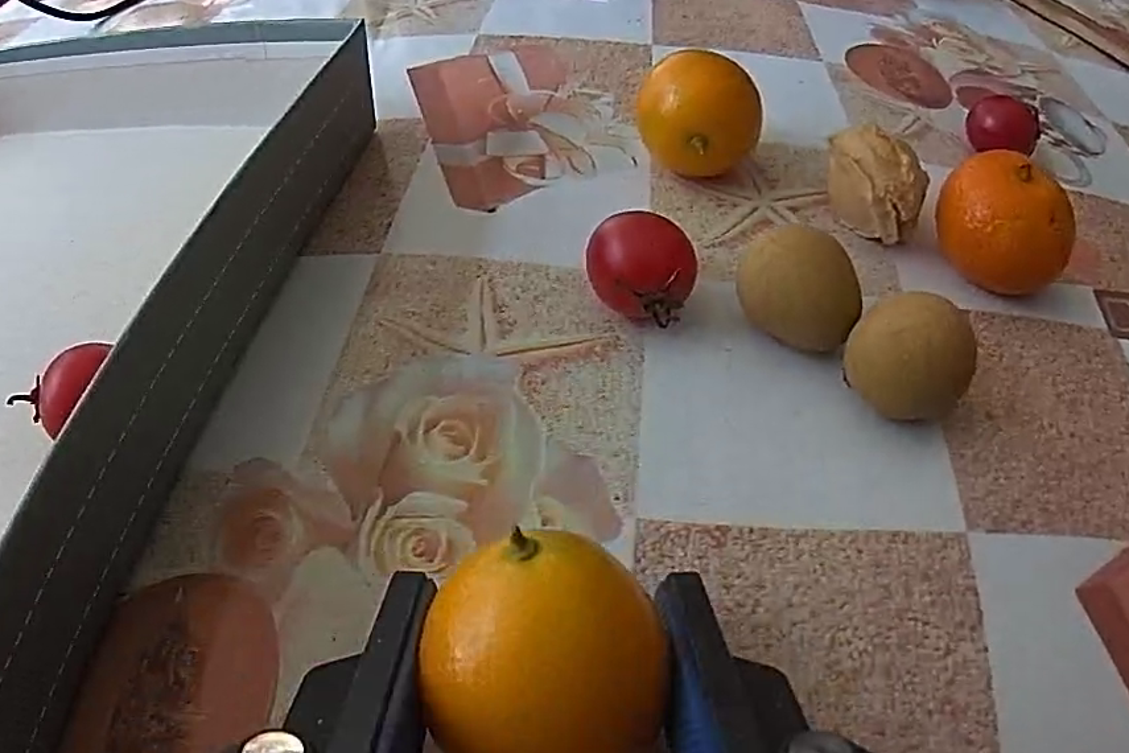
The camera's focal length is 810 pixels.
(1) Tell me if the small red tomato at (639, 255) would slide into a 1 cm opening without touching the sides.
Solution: No.
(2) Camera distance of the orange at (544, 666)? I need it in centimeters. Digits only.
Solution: 9.0
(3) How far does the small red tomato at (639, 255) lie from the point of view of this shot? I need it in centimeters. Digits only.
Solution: 16.3
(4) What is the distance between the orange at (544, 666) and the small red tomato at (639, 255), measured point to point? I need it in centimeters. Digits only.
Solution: 9.7
